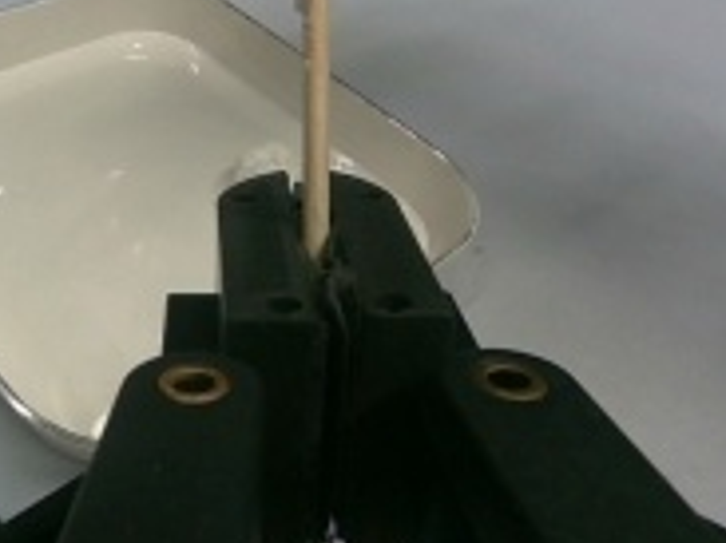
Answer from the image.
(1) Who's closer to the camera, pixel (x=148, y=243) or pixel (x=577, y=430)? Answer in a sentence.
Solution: Pixel (x=577, y=430) is nearer.
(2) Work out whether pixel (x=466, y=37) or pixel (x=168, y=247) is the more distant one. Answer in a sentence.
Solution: Pixel (x=466, y=37) is more distant.
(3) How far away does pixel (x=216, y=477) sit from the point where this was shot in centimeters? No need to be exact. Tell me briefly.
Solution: Roughly 6 centimeters.
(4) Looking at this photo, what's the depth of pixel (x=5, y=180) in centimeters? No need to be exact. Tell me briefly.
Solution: Roughly 23 centimeters from the viewpoint.
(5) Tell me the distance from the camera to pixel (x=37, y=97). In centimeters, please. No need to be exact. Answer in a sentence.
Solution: It's about 25 centimeters away.
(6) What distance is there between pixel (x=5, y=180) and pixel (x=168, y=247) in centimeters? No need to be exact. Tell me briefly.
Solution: About 5 centimeters.
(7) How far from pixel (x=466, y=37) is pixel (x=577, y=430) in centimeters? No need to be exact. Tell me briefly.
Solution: About 31 centimeters apart.
